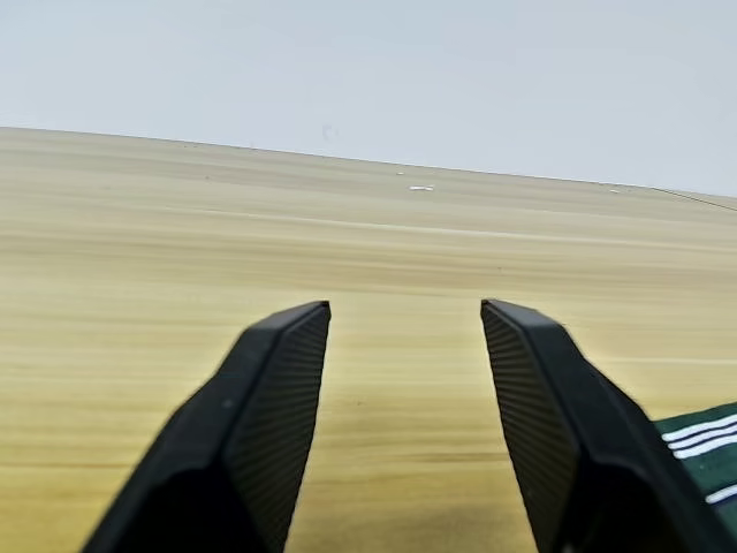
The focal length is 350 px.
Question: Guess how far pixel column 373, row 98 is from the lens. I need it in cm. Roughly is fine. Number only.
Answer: 51

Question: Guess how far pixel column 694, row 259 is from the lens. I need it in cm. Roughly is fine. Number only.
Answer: 33

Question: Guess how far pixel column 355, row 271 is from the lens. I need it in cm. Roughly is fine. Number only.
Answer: 24

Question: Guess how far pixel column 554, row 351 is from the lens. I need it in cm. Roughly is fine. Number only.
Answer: 7

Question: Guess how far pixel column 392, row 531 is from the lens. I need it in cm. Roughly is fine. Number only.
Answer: 9

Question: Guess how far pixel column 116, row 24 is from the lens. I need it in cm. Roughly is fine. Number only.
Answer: 44

